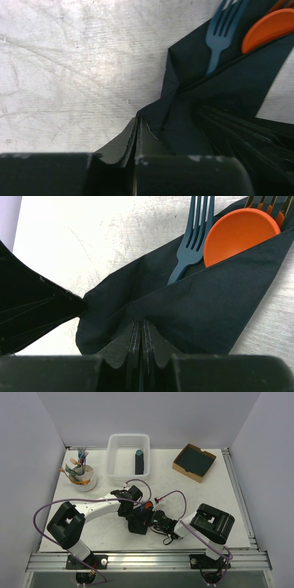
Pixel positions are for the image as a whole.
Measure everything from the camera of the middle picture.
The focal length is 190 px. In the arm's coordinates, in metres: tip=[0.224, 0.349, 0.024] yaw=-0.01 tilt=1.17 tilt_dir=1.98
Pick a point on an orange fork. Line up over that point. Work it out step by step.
Orange fork: at (281, 215)
Spot straight below the gripper: (153, 322)
Error right in the image: about 0.095 m
Error up in the image: about 0.053 m
Image right, in the arm's axes = (cos(yaw), sin(yaw)) = (cos(-0.01), sin(-0.01)) = (1.000, -0.010)
Image up, in the arm's axes = (-sin(yaw), cos(yaw)) = (0.010, 1.000)
Move = error right * image right + error up * image up = 0.095 * (1.000, -0.010) + 0.053 * (0.010, 1.000) = (0.096, 0.052) m
New position = tip + move = (0.224, 0.349) + (0.096, 0.052) = (0.320, 0.401) m
Length of the move = sqrt(0.096^2 + 0.052^2) = 0.109 m
Already lined up (within 0.02 m)? 0.109 >= 0.02, so no
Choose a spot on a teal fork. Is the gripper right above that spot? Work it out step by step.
Teal fork: at (189, 254)
Spot straight below the gripper: (153, 322)
Error right in the image: about 0.040 m
Error up in the image: about 0.048 m
Image right, in the arm's axes = (cos(yaw), sin(yaw)) = (cos(-0.01), sin(-0.01)) = (1.000, -0.010)
Image up, in the arm's axes = (-sin(yaw), cos(yaw)) = (0.010, 1.000)
Move = error right * image right + error up * image up = 0.040 * (1.000, -0.010) + 0.048 * (0.010, 1.000) = (0.040, 0.048) m
New position = tip + move = (0.224, 0.349) + (0.040, 0.048) = (0.264, 0.397) m
Length of the move = sqrt(0.040^2 + 0.048^2) = 0.062 m
Lined up (within 0.02 m)? 0.062 >= 0.02, so no
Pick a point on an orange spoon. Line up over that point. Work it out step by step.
Orange spoon: at (240, 230)
Spot straight below the gripper: (153, 322)
Error right in the image: about 0.076 m
Error up in the image: about 0.051 m
Image right, in the arm's axes = (cos(yaw), sin(yaw)) = (cos(-0.01), sin(-0.01)) = (1.000, -0.010)
Image up, in the arm's axes = (-sin(yaw), cos(yaw)) = (0.010, 1.000)
Move = error right * image right + error up * image up = 0.076 * (1.000, -0.010) + 0.051 * (0.010, 1.000) = (0.077, 0.050) m
New position = tip + move = (0.224, 0.349) + (0.077, 0.050) = (0.301, 0.399) m
Length of the move = sqrt(0.077^2 + 0.050^2) = 0.092 m
Already lined up (within 0.02 m)? 0.092 >= 0.02, so no
